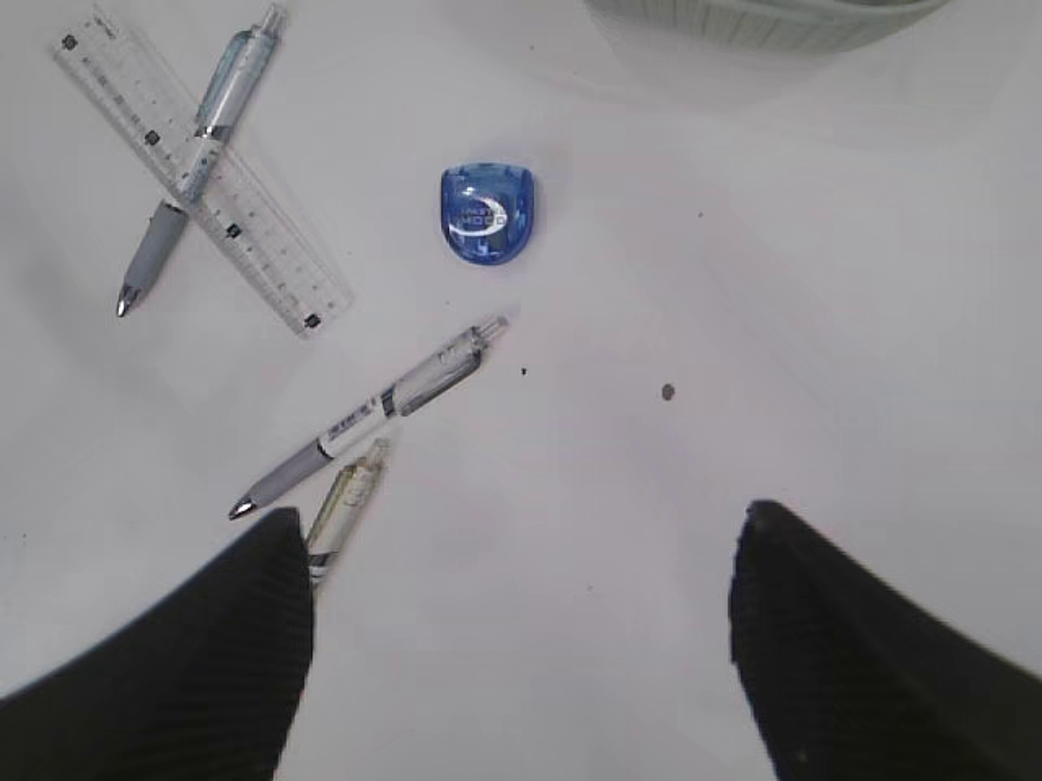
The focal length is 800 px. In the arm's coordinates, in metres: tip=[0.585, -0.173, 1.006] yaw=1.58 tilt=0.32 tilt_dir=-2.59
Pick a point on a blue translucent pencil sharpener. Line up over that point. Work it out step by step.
Blue translucent pencil sharpener: pixel (485, 196)
Going straight down, the gripper lands at: (593, 343)
Offset right in the picture ≈ -0.042 m
Offset up in the picture ≈ 0.059 m
Picture right, in the arm's axes = (cos(yaw), sin(yaw)) = (cos(1.58), sin(1.58)) = (-0.009, 1.000)
Picture up, in the arm's axes = (-sin(yaw), cos(yaw)) = (-1.000, -0.009)
Move = offset right · picture right + offset up · picture up = -0.042 · (-0.009, 1.000) + 0.059 · (-1.000, -0.009) = (-0.059, -0.043) m
New position = tip + move = (0.585, -0.173) + (-0.059, -0.043) = (0.526, -0.216) m
Length of the move = √((-0.059)² + (-0.043)²) = 0.073 m
Lined up to begin with (within 0.02 m)? 0.073 ≥ 0.02, so no
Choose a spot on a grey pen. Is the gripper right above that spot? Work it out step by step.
Grey pen: pixel (458, 358)
Going straight down, the gripper lands at: (593, 343)
Offset right in the picture ≈ -0.056 m
Offset up in the picture ≈ -0.006 m
Picture right, in the arm's axes = (cos(yaw), sin(yaw)) = (cos(1.58), sin(1.58)) = (-0.009, 1.000)
Picture up, in the arm's axes = (-sin(yaw), cos(yaw)) = (-1.000, -0.009)
Move = offset right · picture right + offset up · picture up = -0.056 · (-0.009, 1.000) + (-0.006) · (-1.000, -0.009) = (0.007, -0.056) m
New position = tip + move = (0.585, -0.173) + (0.007, -0.056) = (0.592, -0.229) m
Length of the move = √(0.007² + (-0.056)²) = 0.056 m
Lined up (within 0.02 m)? 0.056 ≥ 0.02, so no
